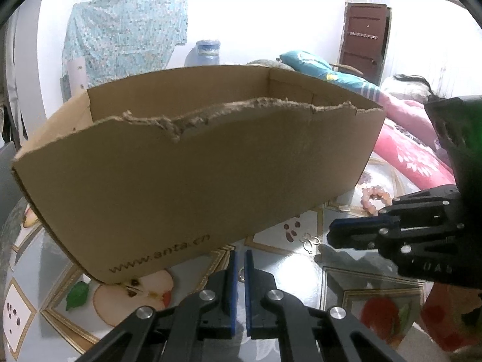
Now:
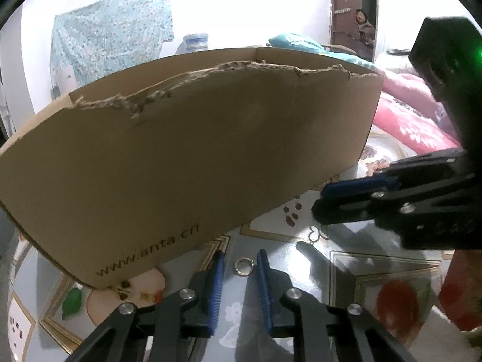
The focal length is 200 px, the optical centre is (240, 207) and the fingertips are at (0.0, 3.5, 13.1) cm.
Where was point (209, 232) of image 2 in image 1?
[217, 241]
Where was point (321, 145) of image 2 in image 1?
[325, 171]
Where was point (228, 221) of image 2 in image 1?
[235, 233]
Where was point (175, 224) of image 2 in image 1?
[189, 233]
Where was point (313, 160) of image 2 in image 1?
[315, 185]
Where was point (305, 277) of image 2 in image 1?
[300, 288]
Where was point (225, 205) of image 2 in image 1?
[236, 218]
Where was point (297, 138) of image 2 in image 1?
[304, 165]
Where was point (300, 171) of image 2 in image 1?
[303, 193]
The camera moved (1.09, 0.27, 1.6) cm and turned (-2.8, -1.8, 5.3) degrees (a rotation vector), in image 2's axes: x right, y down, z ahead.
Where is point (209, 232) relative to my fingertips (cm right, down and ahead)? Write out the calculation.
Same point in image 1: (217, 241)
Lens distortion: small
Corrected for the turn = (217, 241) rotated by (2.8, 1.8, -5.3) degrees = (226, 233)
Shift in x = 226 - 209 = 17 px
Pixels from centre = 226 - 240 = -14 px
Depth = (focal length × move right - pixels from centre × move ahead) / shift = (200 × 1.09 - (-14) × 1.6) / 17 = (218 - (-22.4)) / 17 = 240.4 / 17 = 14.1 cm
Right of the camera = (x - centre x) × depth / focal length = (209 - 240) × 14.1 / 200 = -2.2 cm
Down from the camera = (y - centre y) × depth / focal length = (232 - 207) × 14.1 / 200 = 1.8 cm
From the fingertips = (right, down, depth) - fingertips = (-2.2, 1.8, 14.1) - (0.0, 3.5, 13.1) = (-2.2, -1.7, 1.0) cm
Between the fingers? maybe
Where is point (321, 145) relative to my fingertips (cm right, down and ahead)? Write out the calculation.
Same point in image 1: (325, 171)
Lens distortion: too large to triangulate
Estimated depth ≈ 14.1 cm
Right of the camera ≈ 6.3 cm
Down from the camera ≈ -4.8 cm
From the fingertips = (right, down, depth) - fingertips = (6.3, -4.8, 14.1) - (0.0, 3.5, 13.1) = (6.3, -8.3, 1.0) cm
Between the fingers? no
